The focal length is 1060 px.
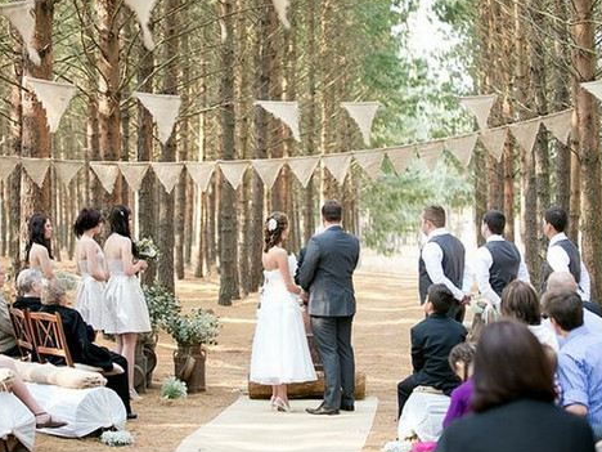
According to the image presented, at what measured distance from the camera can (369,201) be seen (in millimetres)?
60961

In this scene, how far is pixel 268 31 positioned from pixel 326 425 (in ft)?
51.3

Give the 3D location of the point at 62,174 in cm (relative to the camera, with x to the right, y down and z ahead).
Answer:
(-311, -67, 1386)

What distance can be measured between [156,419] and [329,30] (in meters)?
25.6

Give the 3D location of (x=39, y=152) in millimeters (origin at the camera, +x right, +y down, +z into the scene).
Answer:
(-3216, -902, 13068)

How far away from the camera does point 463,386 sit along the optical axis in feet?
17.6

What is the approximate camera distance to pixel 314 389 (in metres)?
11.7

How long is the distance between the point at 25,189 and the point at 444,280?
560 centimetres

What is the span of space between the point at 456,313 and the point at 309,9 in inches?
834

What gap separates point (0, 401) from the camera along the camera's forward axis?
7988 mm

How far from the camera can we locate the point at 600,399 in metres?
5.90

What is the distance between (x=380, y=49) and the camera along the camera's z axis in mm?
42359

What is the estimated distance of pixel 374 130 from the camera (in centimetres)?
4301

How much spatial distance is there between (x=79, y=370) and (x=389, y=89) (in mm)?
31462

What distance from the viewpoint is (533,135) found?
481 inches

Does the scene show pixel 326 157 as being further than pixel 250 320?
No

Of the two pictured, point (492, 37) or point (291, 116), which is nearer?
point (291, 116)

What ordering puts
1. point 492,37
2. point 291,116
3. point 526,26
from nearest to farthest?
point 291,116
point 526,26
point 492,37

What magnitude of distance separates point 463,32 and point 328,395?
1129 inches

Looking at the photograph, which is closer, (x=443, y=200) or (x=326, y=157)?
(x=326, y=157)

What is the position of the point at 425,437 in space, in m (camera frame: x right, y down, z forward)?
(0.95, 1.61, 8.05)

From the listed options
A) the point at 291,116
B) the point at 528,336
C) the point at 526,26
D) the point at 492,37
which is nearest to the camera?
the point at 528,336

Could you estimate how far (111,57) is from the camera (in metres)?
15.1
